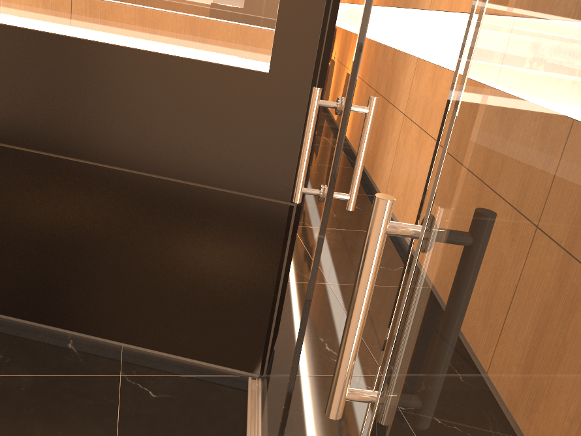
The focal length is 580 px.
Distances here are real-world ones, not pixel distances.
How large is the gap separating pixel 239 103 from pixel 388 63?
428 cm

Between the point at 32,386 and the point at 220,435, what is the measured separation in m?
0.85

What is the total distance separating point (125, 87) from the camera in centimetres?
239

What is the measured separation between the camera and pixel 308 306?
1647 mm

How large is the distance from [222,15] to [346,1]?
0.76 metres

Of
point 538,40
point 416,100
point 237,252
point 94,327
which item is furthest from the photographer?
point 416,100

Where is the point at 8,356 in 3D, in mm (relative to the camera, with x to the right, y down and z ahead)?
(-1303, 642, 2656)

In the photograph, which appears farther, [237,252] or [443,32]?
[443,32]

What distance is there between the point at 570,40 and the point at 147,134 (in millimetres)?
2210

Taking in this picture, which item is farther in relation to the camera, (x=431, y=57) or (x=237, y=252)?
(x=431, y=57)

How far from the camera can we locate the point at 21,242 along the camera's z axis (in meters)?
2.70

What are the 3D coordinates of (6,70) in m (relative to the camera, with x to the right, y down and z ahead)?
(-1.21, -0.63, 2.44)

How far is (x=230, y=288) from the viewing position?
8.64 feet

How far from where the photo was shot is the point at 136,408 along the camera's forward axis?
97.9 inches

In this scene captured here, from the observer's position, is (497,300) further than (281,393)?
No

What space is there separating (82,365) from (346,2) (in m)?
2.02

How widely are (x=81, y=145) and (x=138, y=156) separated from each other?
257 millimetres

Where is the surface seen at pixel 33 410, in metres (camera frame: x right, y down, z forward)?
(-1.06, 0.79, 2.37)

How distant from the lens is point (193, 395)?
8.62 ft

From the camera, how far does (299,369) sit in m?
2.95

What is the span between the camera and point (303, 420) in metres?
2.60

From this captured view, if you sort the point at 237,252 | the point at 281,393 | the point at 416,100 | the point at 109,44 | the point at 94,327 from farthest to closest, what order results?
the point at 416,100, the point at 94,327, the point at 237,252, the point at 109,44, the point at 281,393

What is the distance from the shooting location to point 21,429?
89.0 inches
